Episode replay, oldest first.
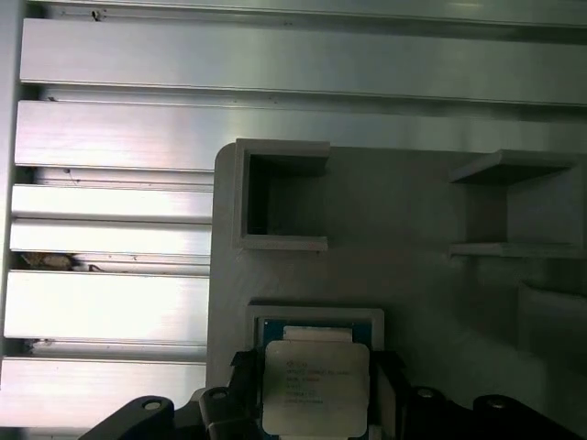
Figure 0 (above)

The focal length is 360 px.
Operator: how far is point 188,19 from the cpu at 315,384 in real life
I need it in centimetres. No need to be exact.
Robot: 17
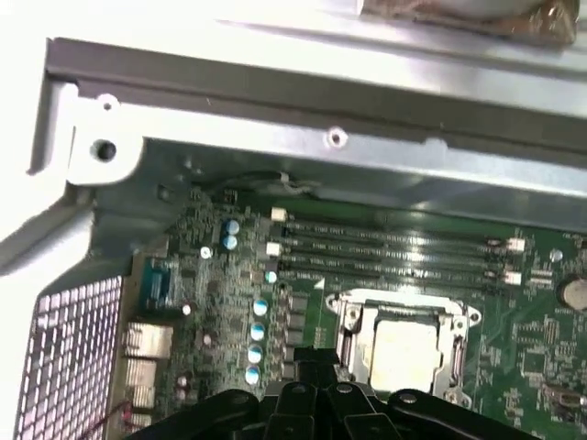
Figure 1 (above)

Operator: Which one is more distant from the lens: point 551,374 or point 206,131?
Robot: point 551,374
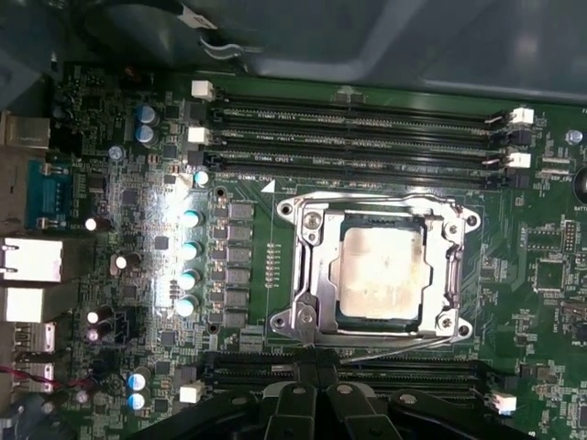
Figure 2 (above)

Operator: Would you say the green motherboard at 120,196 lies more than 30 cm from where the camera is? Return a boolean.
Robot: false
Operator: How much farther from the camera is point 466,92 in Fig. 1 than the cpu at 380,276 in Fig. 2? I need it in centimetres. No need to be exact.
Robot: 9
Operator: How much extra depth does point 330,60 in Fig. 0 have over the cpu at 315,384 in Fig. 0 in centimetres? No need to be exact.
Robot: 3
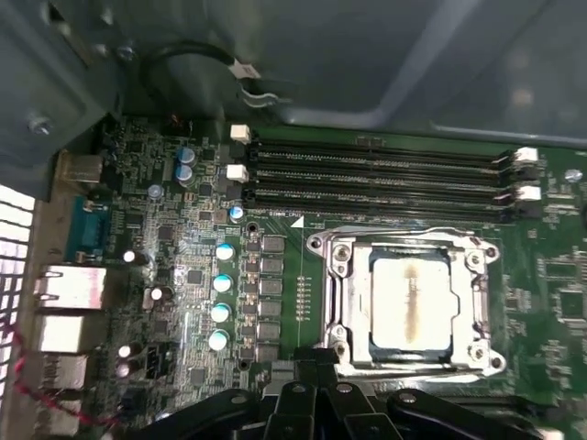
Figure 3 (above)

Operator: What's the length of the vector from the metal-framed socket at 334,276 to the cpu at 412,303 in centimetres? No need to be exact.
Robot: 4
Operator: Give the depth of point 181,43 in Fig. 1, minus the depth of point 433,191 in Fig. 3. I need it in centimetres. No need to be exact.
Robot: 5
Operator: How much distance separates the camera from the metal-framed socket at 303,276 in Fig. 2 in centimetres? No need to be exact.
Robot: 18
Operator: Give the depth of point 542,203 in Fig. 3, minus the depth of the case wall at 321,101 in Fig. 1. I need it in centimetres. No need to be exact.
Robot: 12
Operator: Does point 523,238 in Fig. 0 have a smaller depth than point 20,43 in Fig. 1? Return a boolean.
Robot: false
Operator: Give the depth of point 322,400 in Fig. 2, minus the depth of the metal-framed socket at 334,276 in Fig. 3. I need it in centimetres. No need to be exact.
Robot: -6
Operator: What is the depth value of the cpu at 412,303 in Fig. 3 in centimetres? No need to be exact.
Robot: 18
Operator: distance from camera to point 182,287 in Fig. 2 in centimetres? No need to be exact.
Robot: 17
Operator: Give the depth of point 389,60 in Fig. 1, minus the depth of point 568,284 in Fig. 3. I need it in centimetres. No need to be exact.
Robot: 7
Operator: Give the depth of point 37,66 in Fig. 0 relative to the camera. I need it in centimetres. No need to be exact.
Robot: 17
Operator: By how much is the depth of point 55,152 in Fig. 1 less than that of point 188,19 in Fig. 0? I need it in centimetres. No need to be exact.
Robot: 10
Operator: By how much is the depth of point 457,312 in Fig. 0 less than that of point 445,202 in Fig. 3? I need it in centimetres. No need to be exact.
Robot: 3
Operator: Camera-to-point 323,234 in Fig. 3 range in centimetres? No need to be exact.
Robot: 19
